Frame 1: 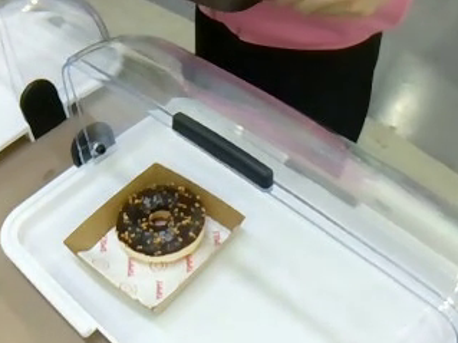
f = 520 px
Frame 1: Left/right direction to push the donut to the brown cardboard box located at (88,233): left.
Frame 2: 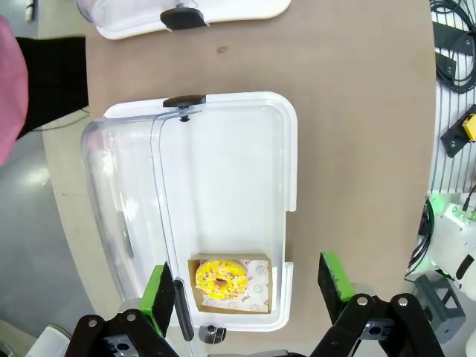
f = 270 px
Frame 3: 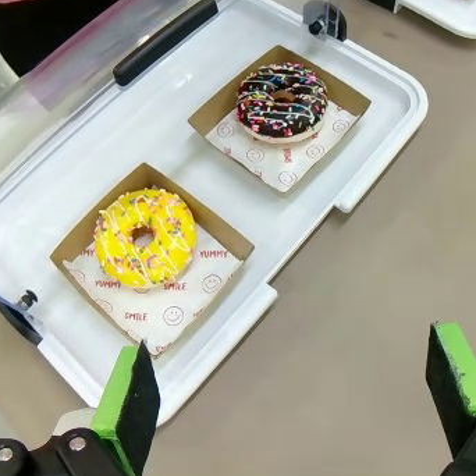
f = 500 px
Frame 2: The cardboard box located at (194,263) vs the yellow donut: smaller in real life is the yellow donut.
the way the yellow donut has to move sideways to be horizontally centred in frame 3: right.
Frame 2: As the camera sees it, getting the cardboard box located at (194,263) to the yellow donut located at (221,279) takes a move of 48 mm to the right, 29 mm down and 2 mm forward.
